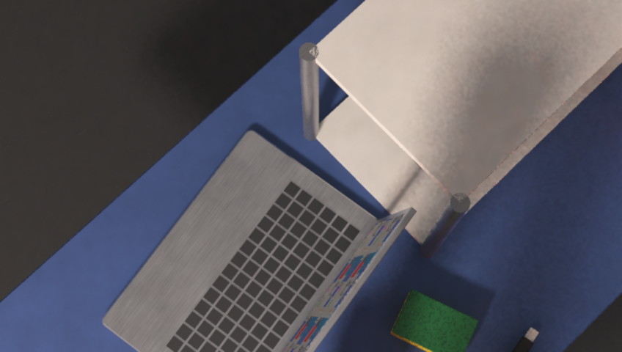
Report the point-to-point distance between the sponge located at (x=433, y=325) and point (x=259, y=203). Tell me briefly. 0.9 feet
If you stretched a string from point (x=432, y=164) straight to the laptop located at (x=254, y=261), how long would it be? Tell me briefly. 1.2 feet
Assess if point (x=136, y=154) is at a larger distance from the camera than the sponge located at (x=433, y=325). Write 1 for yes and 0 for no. 1
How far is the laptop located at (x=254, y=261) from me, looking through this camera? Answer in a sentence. It's about 4.5 feet away.
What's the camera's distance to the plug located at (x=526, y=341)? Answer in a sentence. The depth is 4.4 feet.
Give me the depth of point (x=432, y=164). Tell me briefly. Estimated at 3.5 feet.
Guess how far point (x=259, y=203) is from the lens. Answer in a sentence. I'd estimate 4.6 feet.
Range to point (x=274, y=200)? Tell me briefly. 4.6 feet from the camera.
